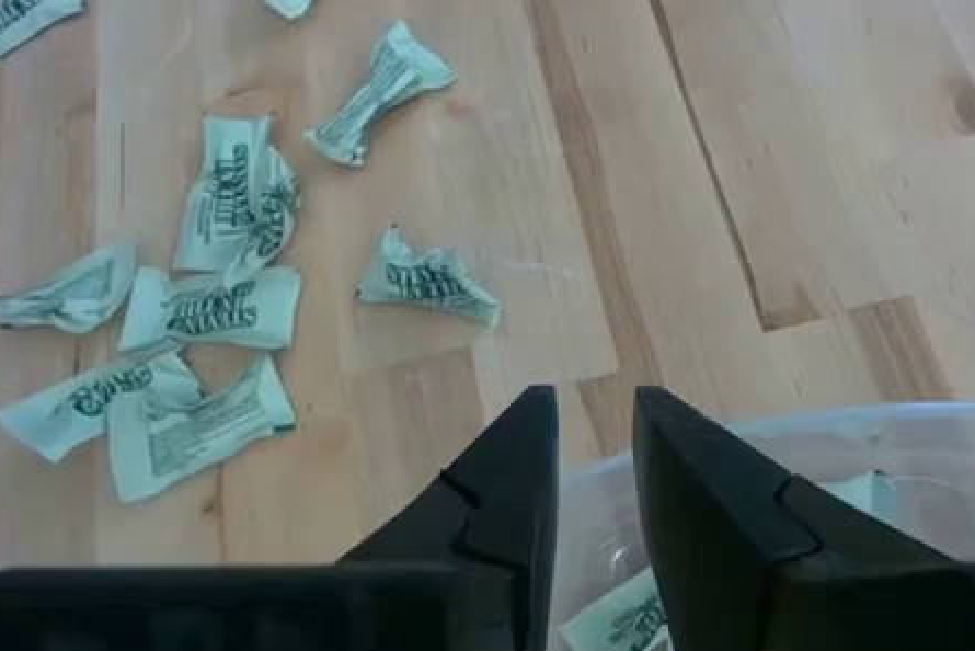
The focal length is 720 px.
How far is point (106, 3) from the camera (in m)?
0.301
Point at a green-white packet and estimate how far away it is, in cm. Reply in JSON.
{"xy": [410, 73], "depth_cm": 25.2}
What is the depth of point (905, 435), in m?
0.195
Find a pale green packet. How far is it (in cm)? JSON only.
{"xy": [426, 281], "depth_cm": 22.6}
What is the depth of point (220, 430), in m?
0.227
